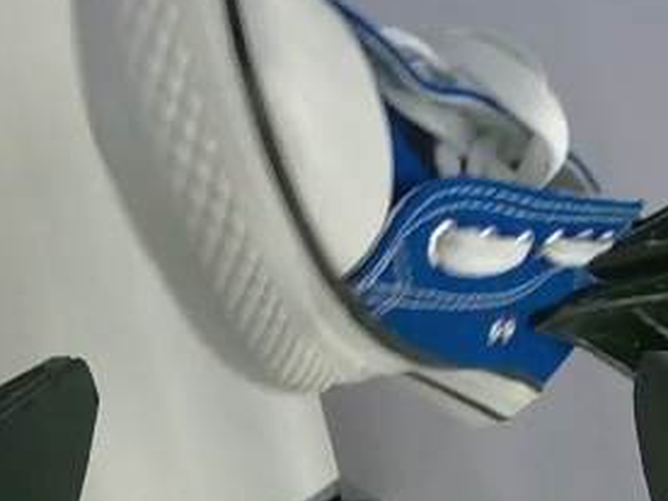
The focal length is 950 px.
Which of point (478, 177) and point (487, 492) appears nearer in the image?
point (478, 177)

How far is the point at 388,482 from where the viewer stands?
0.864m

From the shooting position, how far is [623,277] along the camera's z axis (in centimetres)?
32.1

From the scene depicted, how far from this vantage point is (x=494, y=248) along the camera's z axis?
0.206 meters

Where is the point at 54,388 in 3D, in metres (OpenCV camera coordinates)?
(-0.039, 0.019, 0.133)

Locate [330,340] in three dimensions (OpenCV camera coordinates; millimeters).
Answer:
(-1, 17, 183)

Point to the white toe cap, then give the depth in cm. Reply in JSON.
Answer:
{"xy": [257, 173], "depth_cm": 15.9}

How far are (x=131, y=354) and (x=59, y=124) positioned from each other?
0.478 ft

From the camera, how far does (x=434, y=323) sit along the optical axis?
212 mm

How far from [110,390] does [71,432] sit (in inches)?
16.72

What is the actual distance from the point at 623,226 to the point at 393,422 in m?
0.627

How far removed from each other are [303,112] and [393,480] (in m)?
0.740

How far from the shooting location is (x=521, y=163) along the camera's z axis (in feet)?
0.733

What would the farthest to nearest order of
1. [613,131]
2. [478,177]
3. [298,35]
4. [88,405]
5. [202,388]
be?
[613,131] > [202,388] > [478,177] > [298,35] > [88,405]

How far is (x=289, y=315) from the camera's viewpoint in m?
0.174

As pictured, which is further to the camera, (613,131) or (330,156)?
(613,131)

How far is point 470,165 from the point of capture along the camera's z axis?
21.3cm

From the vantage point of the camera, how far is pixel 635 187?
0.786 meters
